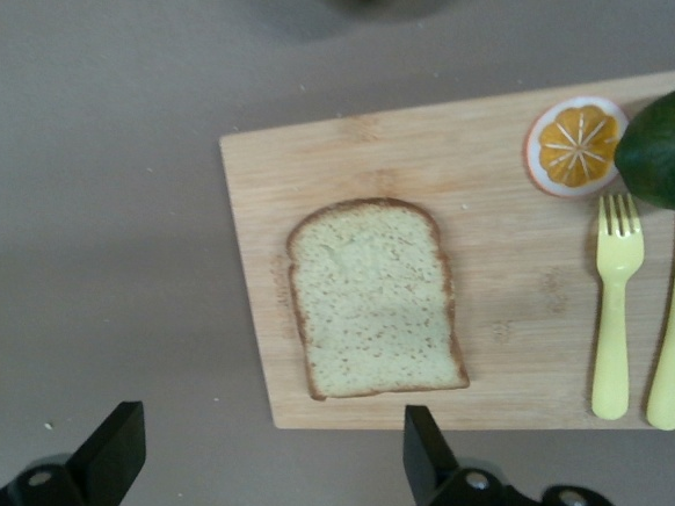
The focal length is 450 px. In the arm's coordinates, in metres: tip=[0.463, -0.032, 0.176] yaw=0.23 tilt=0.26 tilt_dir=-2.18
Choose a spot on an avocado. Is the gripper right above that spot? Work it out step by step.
Avocado: pixel (646, 149)
Spot straight below the gripper: (332, 276)
Error right in the picture ≈ 0.162 m
Error up in the picture ≈ 0.088 m
Picture right, in the arm's axes = (cos(yaw), sin(yaw)) = (cos(0.23), sin(0.23)) = (0.974, 0.228)
Picture up, in the arm's axes = (-sin(yaw), cos(yaw)) = (-0.228, 0.974)
Move = error right · picture right + error up · picture up = 0.162 · (0.974, 0.228) + 0.088 · (-0.228, 0.974) = (0.138, 0.123) m
Goal = tip + move = (0.463, -0.032) + (0.138, 0.123) = (0.601, 0.091) m
Distance to move = √(0.138² + 0.123²) = 0.185 m
Lined up (within 0.02 m)? 0.185 ≥ 0.02, so no
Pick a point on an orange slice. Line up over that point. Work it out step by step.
Orange slice: pixel (572, 143)
Spot straight below the gripper: (332, 276)
Error right in the picture ≈ 0.142 m
Error up in the picture ≈ 0.089 m
Picture right, in the arm's axes = (cos(yaw), sin(yaw)) = (cos(0.23), sin(0.23)) = (0.974, 0.228)
Picture up, in the arm's axes = (-sin(yaw), cos(yaw)) = (-0.228, 0.974)
Move = error right · picture right + error up · picture up = 0.142 · (0.974, 0.228) + 0.089 · (-0.228, 0.974) = (0.118, 0.119) m
Goal = tip + move = (0.463, -0.032) + (0.118, 0.119) = (0.581, 0.087) m
Distance to move = √(0.118² + 0.119²) = 0.168 m
Lined up to begin with (within 0.02 m)? 0.168 ≥ 0.02, so no
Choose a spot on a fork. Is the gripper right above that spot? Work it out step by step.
Fork: pixel (621, 251)
Spot straight below the gripper: (332, 276)
Error right in the picture ≈ 0.177 m
Error up in the picture ≈ 0.025 m
Picture right, in the arm's axes = (cos(yaw), sin(yaw)) = (cos(0.23), sin(0.23)) = (0.974, 0.228)
Picture up, in the arm's axes = (-sin(yaw), cos(yaw)) = (-0.228, 0.974)
Move = error right · picture right + error up · picture up = 0.177 · (0.974, 0.228) + 0.025 · (-0.228, 0.974) = (0.167, 0.065) m
Goal = tip + move = (0.463, -0.032) + (0.167, 0.065) = (0.630, 0.033) m
Distance to move = √(0.167² + 0.065²) = 0.179 m
Lined up (within 0.02 m)? 0.179 ≥ 0.02, so no
